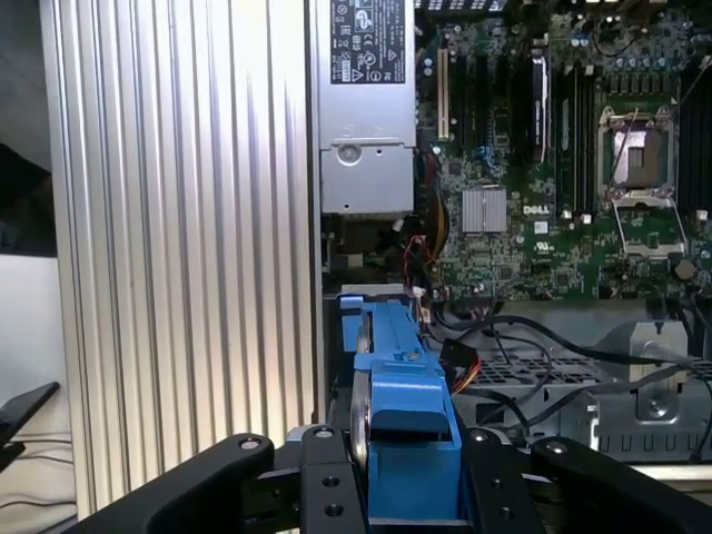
> how much farther is the spot at pixel column 564, row 319 compared to the disk at column 404, row 401
I need it in millimetres. Tell me briefly.
363 mm behind.
> Verify: the spot at pixel column 406, row 129 has smaller depth from the camera than the spot at pixel column 55, row 512. Write 1 for yes and 0 for no.
1
> Tell me the distance between the camera and the spot at pixel column 159, row 497. I need it in millimetres. Tell me briefly.
That's 84 mm.
> What's the depth to the spot at pixel column 62, row 183? I need it in millimetres. Tell me briefly.
The depth is 479 mm.
> Work out how far the disk at column 404, row 401 is from the spot at pixel column 62, row 183. I need it in millimetres. Tell me briefly.
Best guess: 519 mm.
